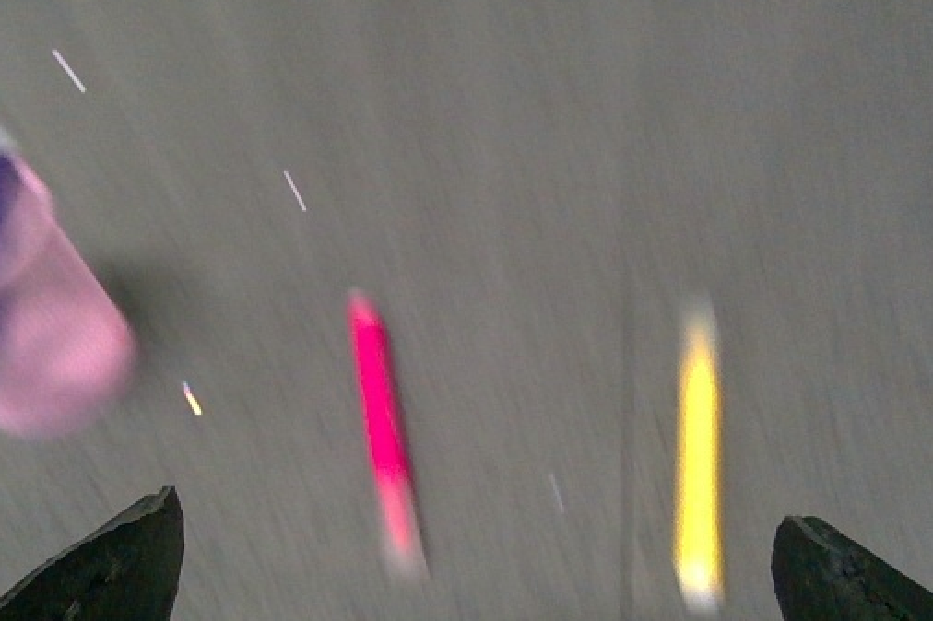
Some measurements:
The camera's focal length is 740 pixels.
The lateral offset of the yellow marker near column 697, row 480 from the gripper fingertips is 92mm right.
Ignoring sideways offset, the yellow marker near column 697, row 480 is ahead of the fingertips along the gripper's pointing direction by 134mm.
Measured against the claw, the pink pen near column 373, row 365 lies left.
Only counting the approach direction, the pink pen near column 373, row 365 is forward of the fingertip plane by 182mm.
